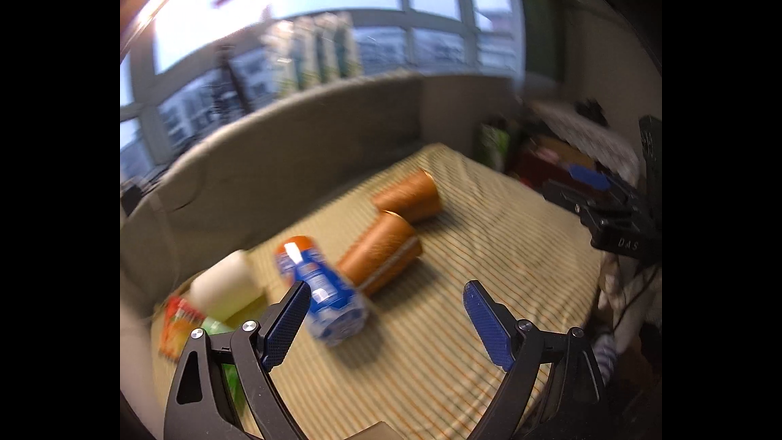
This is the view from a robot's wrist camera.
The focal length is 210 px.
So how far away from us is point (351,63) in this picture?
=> 17.2 inches
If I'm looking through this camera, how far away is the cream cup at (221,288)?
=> 7.5 inches
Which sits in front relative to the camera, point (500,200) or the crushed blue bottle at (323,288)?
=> the crushed blue bottle at (323,288)
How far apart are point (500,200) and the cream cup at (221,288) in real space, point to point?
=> 17.3 inches
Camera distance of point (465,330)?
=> 7.4 inches
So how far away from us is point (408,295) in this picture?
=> 9.0 inches
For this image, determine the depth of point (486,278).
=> 8.9 inches
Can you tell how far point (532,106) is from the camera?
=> 28.3 inches
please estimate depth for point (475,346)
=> 6.8 inches
